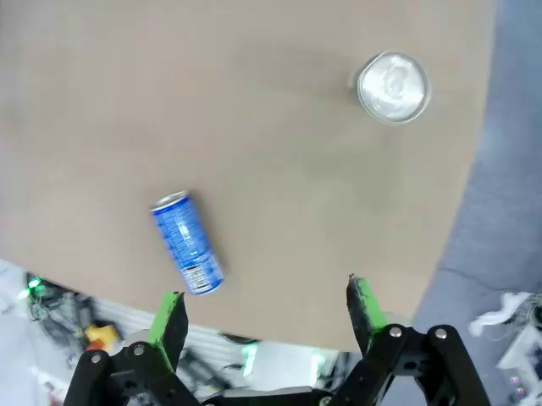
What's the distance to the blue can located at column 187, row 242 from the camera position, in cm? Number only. 37.2
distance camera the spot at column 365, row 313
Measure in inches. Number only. 4.4
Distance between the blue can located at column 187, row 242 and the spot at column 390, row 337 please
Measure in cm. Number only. 31.5
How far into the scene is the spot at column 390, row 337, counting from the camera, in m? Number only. 0.093
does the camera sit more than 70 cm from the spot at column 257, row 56 No.
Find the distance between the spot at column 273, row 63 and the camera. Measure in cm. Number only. 32.0
